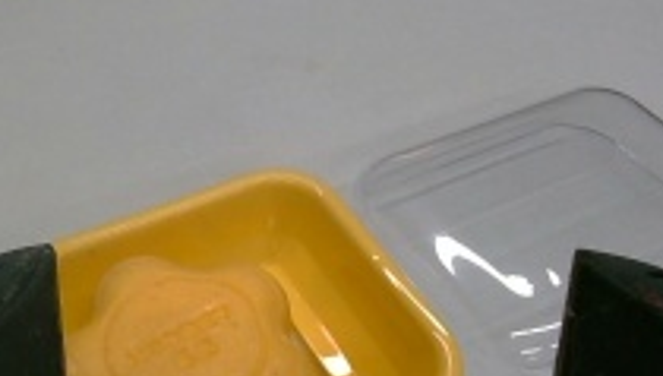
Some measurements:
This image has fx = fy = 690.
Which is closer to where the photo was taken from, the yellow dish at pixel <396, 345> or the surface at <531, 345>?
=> The yellow dish at pixel <396, 345>
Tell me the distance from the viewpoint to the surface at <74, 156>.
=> 25.1 centimetres
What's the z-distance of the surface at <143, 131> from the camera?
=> 26.6 centimetres
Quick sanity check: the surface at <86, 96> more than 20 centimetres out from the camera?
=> Yep
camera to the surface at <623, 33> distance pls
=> 36.2 centimetres
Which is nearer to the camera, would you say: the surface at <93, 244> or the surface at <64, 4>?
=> The surface at <93, 244>
